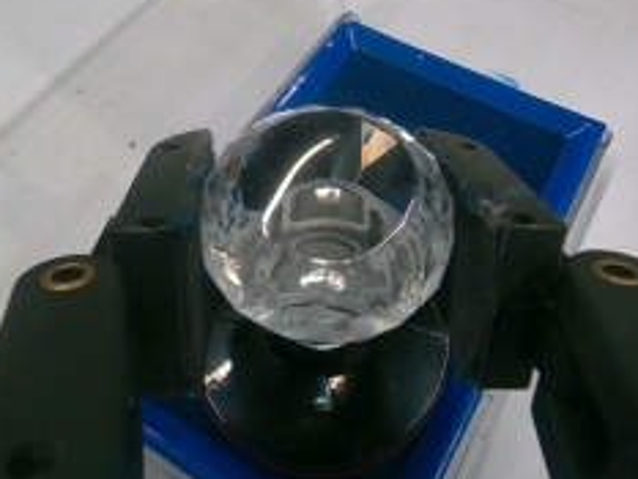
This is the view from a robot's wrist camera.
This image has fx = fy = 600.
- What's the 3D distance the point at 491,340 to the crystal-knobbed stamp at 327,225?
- 0.029 meters
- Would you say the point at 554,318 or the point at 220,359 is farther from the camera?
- The point at 220,359
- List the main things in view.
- gripper jaws, clear faceted knob, black round base, blue tray, pale surface
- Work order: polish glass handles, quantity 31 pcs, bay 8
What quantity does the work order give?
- 31 pcs
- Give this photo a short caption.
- Gripper around a crystal-topped object
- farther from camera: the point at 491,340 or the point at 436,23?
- The point at 436,23
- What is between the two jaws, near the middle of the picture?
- a clear faceted crystal knob
